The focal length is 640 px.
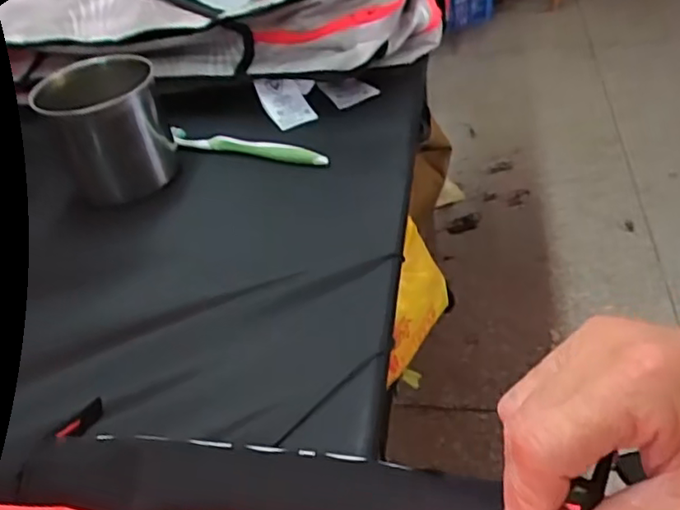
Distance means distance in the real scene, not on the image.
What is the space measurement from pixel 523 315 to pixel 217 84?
0.930 m

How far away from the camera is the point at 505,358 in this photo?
50.63 inches

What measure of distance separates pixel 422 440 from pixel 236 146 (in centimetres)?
77.0

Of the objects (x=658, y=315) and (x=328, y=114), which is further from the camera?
(x=658, y=315)

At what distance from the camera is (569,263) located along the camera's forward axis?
4.847ft

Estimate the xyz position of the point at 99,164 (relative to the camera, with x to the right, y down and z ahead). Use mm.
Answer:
(-200, -76, 533)

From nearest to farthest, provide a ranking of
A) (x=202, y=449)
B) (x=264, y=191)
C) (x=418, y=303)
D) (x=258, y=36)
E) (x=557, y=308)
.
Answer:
(x=202, y=449), (x=264, y=191), (x=258, y=36), (x=418, y=303), (x=557, y=308)

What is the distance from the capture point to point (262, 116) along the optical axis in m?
0.650

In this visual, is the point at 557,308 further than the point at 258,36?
Yes

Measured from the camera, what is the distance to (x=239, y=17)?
0.602m

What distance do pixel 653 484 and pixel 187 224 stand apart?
1.279ft

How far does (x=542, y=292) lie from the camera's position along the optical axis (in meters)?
1.410

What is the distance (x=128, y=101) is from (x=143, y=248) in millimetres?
126

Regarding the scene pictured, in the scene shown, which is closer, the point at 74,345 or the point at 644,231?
the point at 74,345

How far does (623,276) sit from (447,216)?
44.8cm

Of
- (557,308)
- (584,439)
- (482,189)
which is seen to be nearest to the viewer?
(584,439)

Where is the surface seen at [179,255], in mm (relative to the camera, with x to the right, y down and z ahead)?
(-122, 0, 488)

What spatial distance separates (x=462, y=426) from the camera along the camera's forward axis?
1.184 m

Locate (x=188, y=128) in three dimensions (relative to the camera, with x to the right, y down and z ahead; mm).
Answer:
(-144, -121, 611)

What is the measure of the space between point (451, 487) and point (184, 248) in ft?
0.900

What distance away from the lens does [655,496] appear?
0.211 meters

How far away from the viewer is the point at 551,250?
4.964ft

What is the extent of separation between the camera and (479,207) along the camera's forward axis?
5.444ft
